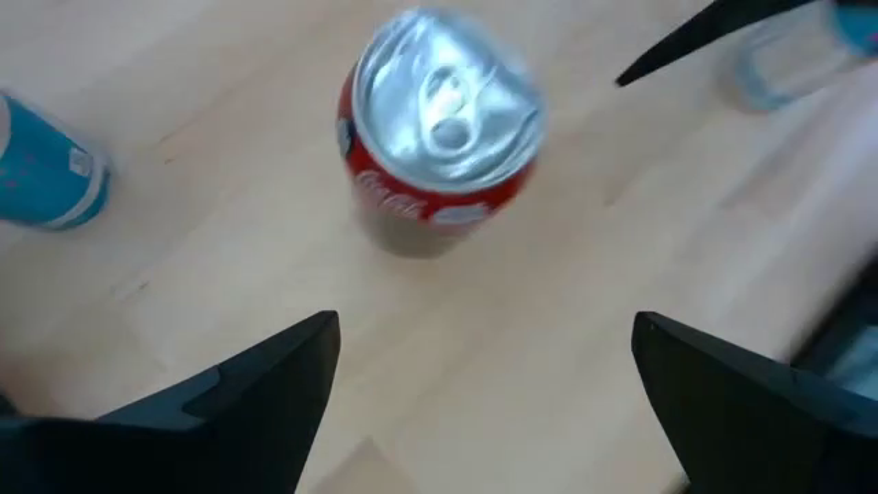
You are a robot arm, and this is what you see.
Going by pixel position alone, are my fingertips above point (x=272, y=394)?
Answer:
yes
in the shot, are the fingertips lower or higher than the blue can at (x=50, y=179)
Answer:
lower
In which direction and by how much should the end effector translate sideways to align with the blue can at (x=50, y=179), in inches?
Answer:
left 7.0 in
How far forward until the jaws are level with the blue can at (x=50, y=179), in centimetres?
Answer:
8.9 cm
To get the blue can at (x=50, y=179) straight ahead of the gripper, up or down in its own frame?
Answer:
up
